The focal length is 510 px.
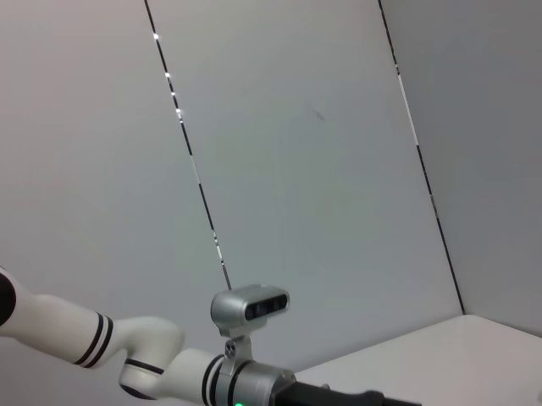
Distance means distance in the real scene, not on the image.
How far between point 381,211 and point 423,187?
9.5 cm

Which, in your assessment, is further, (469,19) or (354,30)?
(354,30)

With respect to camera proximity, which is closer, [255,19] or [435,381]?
[435,381]

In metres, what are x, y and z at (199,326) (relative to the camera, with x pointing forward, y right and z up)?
(0.874, -0.131, -0.209)

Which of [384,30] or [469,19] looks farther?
[384,30]

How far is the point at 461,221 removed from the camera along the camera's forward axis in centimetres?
89.6

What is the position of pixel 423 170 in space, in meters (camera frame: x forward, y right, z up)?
(0.956, 0.272, 0.063)

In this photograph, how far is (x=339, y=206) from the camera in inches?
36.32

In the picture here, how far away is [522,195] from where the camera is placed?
2.384ft

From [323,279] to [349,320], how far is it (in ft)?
0.30

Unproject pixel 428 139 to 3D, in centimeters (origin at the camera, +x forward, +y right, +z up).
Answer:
(91.5, 26.9, 11.4)

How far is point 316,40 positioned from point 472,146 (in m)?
0.33

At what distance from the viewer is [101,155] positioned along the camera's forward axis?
830 millimetres

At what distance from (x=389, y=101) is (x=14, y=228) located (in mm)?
666

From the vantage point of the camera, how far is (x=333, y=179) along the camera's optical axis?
0.92m

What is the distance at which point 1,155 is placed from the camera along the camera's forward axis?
0.80 metres

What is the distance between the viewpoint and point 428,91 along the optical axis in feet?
2.86

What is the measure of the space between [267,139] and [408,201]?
289mm

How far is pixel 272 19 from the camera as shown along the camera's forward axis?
89.0cm

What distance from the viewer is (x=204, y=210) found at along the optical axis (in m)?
0.87

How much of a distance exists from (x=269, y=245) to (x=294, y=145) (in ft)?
0.60
